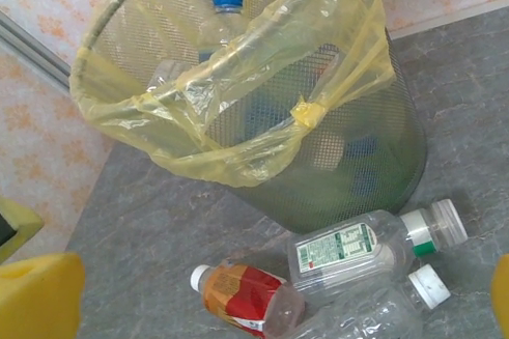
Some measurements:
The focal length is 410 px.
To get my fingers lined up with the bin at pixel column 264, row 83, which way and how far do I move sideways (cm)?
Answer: Left by 1.4cm.
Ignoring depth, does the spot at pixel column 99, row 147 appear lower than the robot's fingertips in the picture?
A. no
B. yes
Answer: A.
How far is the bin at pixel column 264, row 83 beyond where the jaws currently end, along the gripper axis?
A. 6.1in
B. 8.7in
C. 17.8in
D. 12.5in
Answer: A.
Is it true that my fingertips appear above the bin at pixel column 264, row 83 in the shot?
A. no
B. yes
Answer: A.
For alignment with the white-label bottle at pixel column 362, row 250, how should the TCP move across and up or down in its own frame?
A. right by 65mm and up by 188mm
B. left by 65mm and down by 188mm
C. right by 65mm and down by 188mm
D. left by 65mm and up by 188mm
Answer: C.
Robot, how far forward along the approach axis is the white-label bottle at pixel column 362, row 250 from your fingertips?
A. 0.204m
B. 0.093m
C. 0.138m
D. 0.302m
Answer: A.
